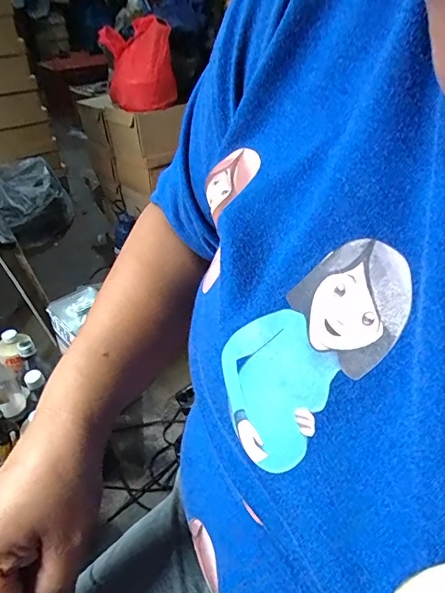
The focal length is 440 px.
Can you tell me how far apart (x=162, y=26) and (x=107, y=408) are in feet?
3.176

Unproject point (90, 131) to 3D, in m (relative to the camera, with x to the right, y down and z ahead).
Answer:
(-0.366, -0.460, 1.222)

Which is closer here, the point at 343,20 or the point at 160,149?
the point at 343,20

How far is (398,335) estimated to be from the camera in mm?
143

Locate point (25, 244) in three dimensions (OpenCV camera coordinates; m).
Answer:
(-0.662, -0.173, 1.476)

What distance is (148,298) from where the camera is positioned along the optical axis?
315 millimetres

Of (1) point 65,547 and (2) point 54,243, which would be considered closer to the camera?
(1) point 65,547

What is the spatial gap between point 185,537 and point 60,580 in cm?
9.6

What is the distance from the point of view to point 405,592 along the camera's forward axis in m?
0.123

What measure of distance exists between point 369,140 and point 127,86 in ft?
3.327

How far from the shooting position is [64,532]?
244 millimetres

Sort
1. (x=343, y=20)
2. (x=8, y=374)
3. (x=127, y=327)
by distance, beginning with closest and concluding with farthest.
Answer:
(x=343, y=20) → (x=127, y=327) → (x=8, y=374)

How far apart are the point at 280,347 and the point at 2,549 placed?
0.616 ft

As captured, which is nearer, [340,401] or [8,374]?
[340,401]

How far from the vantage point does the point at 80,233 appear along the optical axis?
1642 mm

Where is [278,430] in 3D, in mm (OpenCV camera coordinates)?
(20, 49, 160)

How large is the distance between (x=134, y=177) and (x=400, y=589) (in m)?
1.158

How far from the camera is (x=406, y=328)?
14.2 cm

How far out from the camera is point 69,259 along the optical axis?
1.534 m

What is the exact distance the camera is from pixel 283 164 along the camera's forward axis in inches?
7.51

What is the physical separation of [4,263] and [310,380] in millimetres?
1009

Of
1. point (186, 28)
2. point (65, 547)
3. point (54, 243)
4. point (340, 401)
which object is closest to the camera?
point (340, 401)

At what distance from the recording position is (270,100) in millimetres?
199
